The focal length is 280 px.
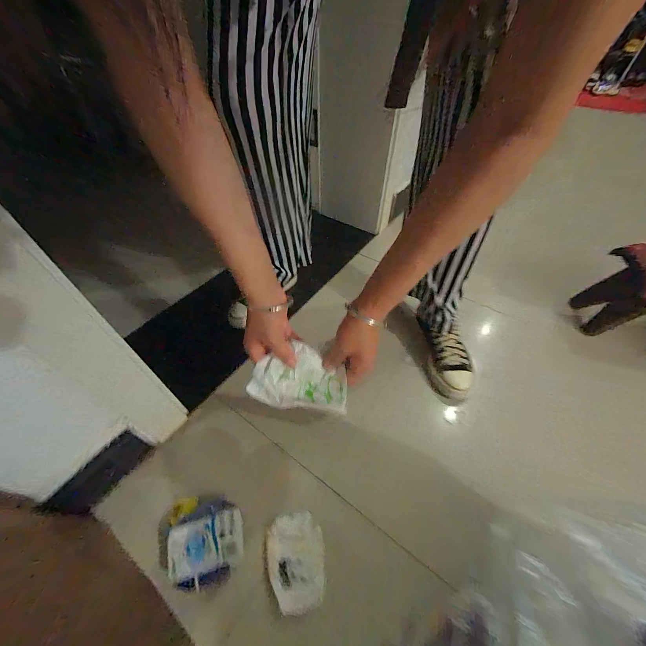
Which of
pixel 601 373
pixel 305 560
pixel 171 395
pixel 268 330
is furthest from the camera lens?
pixel 601 373

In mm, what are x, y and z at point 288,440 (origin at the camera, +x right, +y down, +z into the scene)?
(-67, 232, 552)

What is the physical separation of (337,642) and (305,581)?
0.08m

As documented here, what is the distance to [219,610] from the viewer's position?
39.8 cm

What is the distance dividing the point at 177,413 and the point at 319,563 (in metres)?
0.35

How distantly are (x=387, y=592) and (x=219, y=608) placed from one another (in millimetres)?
242

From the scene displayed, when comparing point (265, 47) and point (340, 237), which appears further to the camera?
point (340, 237)

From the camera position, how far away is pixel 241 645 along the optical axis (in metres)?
0.38

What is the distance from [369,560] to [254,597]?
179 mm

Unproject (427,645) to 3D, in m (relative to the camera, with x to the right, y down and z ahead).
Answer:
(0.134, 0.411, 0.358)

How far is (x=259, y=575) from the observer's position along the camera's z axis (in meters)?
0.43

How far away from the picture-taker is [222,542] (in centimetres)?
41.1

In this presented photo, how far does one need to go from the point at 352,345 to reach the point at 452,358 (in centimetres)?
34.9

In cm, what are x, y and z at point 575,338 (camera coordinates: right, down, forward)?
(86.4, 5.2, 96.1)

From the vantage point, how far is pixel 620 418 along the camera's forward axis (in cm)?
78.3

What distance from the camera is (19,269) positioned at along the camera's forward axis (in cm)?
27.0

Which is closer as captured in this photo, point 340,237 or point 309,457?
point 309,457

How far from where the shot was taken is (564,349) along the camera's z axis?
3.210ft

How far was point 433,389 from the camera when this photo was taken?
61.6 centimetres

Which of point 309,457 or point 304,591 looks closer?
point 304,591

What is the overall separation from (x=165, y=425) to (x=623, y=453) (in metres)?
1.09

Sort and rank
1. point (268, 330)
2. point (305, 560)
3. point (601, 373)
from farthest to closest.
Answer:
point (601, 373) → point (305, 560) → point (268, 330)

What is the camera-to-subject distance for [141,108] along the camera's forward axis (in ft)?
1.10
